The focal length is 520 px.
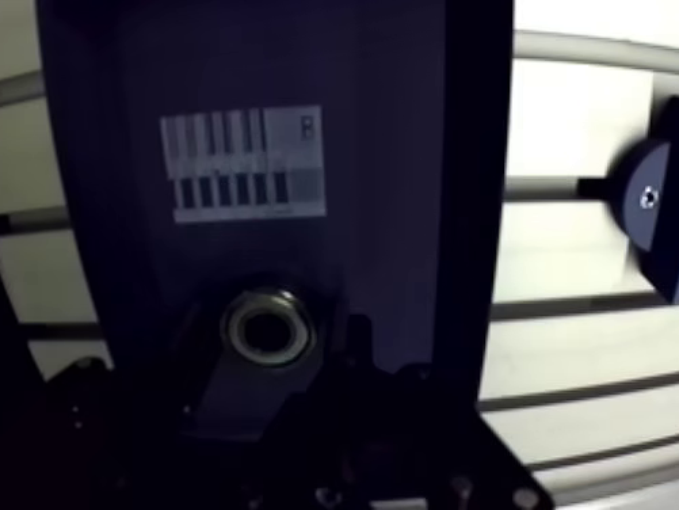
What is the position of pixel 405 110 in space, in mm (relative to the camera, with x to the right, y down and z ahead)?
(20, -43, 151)

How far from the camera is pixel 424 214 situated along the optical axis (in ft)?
0.547

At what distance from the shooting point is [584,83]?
15.2 centimetres

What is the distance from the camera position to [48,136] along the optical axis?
158 mm

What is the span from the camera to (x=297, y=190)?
0.532 feet

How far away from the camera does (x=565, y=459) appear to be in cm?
23.9

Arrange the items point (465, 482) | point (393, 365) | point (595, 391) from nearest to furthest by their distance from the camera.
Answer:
point (465, 482), point (393, 365), point (595, 391)

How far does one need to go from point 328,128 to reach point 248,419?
0.406 feet

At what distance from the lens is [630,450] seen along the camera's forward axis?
0.791 feet

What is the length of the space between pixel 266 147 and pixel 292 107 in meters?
0.015

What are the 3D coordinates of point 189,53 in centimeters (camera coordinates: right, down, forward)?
(-4.5, -6.0, 14.1)

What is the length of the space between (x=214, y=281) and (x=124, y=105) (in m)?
0.067

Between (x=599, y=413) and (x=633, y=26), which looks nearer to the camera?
(x=633, y=26)

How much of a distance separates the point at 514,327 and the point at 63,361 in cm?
19.1

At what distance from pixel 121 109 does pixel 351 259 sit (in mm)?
90

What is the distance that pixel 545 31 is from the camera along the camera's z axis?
0.474ft

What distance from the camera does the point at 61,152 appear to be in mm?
129

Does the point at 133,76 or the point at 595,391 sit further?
the point at 595,391

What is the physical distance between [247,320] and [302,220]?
3.9 centimetres

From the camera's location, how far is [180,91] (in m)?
0.147

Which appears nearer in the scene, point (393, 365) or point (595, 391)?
point (393, 365)

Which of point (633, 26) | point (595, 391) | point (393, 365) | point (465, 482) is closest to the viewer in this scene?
point (465, 482)

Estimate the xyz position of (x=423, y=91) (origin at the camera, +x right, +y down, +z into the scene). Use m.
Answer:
(0.025, -0.049, 0.148)
